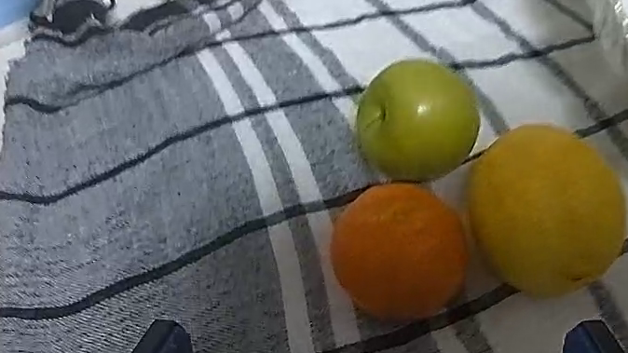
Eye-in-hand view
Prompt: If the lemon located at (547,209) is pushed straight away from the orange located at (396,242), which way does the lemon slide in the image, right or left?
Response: right

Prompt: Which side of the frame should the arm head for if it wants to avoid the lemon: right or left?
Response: left

